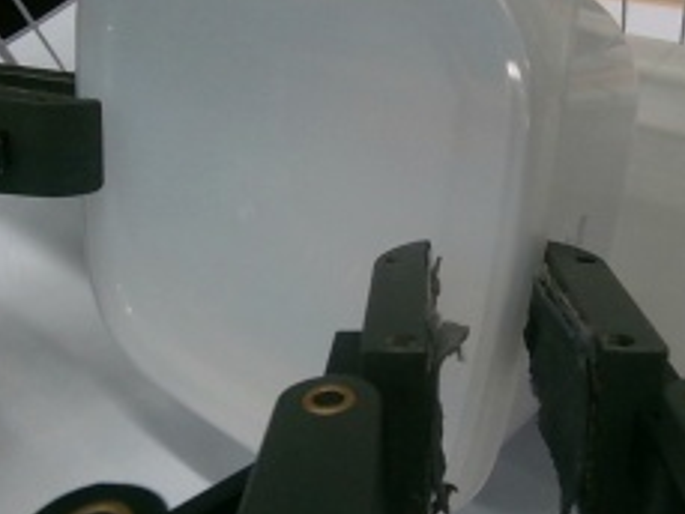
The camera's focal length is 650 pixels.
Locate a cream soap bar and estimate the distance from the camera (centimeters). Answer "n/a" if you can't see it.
n/a
Where in the image can you see the container? Answer "n/a" if you can't see it.
(291, 127)
Now find how far point (16, 135) is from point (166, 413). In centimeters, please.
9.7cm
how far apart point (264, 189) and point (180, 354)
In centimeters, please.
6.0cm
